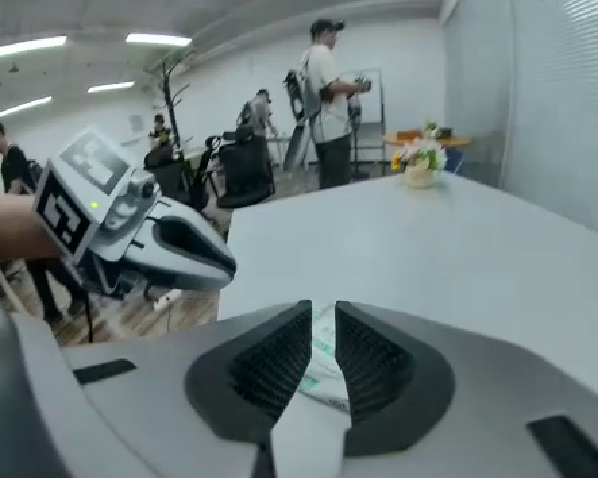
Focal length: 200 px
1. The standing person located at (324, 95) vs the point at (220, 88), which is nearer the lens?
The standing person located at (324, 95)
